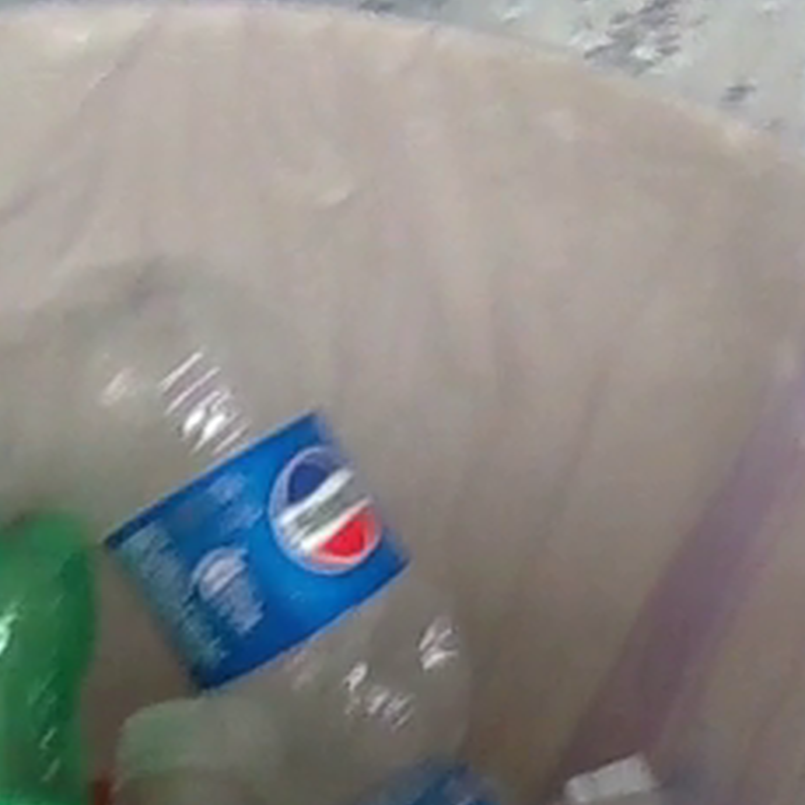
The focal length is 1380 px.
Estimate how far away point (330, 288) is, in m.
0.35
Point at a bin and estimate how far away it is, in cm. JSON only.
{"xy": [785, 495], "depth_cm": 31.4}
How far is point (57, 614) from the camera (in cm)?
29.6
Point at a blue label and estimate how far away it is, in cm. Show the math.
Location: (271, 547)
Opposite edges: (160, 617), (361, 491)
Apparent size = √((361 - 160)² + (617 - 491)²) = 237 px
Actual size ≈ 5.3 cm
Depth = focal length · actual size / apparent size = 1380 · 5.3 / 237 = 30.9 cm
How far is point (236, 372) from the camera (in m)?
0.36
